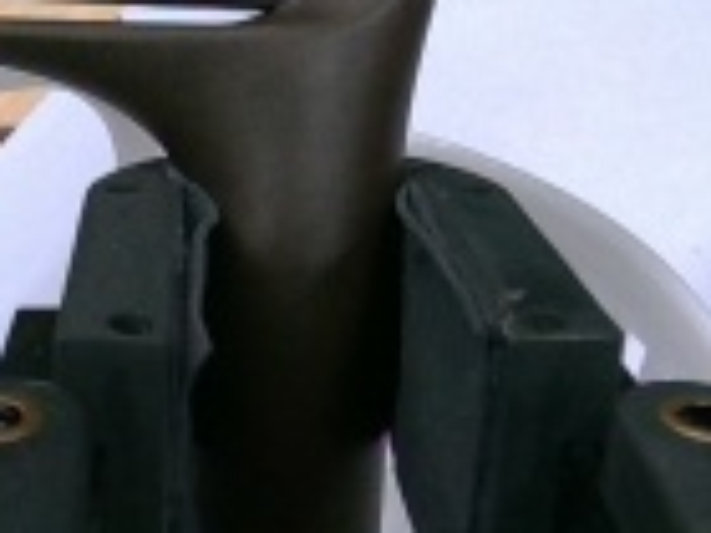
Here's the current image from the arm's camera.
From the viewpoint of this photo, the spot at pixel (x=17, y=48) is 9.3 centimetres away.
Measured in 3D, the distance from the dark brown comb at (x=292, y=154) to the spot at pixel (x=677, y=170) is 19.9 centimetres.
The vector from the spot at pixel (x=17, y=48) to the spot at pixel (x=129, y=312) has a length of 2.9 centimetres.
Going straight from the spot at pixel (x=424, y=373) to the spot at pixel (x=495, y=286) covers 1.2 centimetres.
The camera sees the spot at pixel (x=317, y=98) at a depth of 9.6 centimetres.
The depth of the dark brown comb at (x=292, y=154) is 9.7 centimetres.
